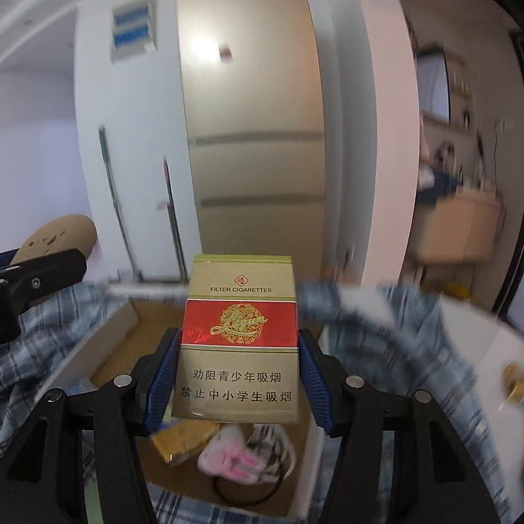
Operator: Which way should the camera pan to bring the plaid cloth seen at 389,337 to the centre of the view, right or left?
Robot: Right
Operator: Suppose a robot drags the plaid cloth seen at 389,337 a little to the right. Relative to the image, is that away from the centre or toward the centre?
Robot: Away from the centre
